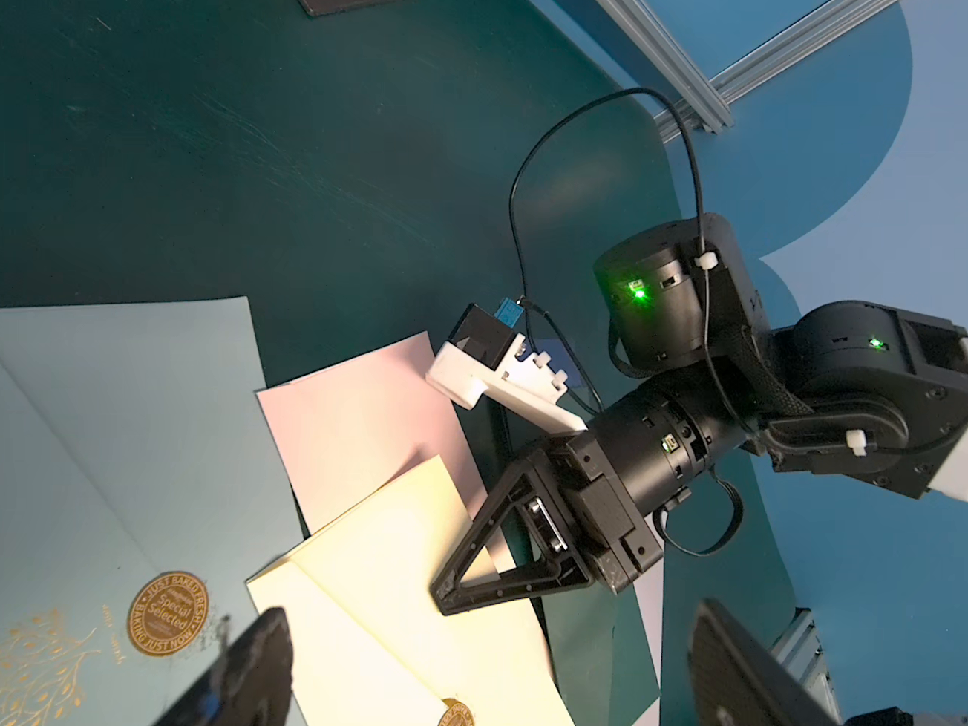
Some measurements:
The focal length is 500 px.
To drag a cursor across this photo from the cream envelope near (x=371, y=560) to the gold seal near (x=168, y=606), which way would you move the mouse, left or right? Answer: Left
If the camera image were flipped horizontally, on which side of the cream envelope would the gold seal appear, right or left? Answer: Right
